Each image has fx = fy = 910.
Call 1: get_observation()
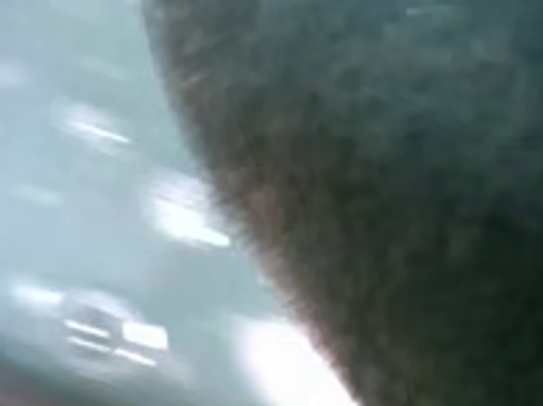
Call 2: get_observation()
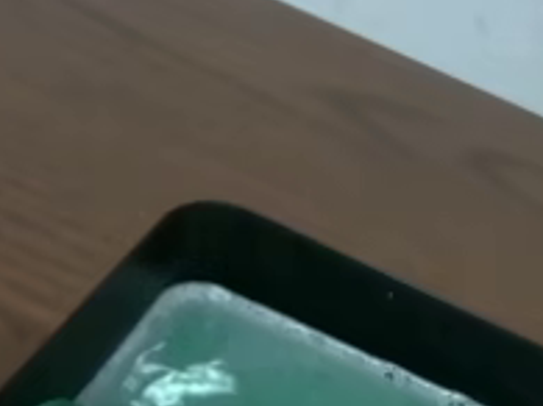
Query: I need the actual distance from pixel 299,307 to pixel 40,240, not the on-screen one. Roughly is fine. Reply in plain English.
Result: roughly 10 cm
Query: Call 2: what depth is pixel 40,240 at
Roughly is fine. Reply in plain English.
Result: Maybe 36 cm.
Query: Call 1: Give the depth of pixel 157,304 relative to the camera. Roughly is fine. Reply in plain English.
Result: I'd estimate 23 cm.
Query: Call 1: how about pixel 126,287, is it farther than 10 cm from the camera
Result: yep
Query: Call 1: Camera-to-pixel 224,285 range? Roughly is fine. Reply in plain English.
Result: The depth is 22 cm.
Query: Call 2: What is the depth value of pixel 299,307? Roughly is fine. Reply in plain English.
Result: Its depth is about 34 cm.
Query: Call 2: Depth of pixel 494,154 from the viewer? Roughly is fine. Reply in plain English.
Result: Around 52 cm.
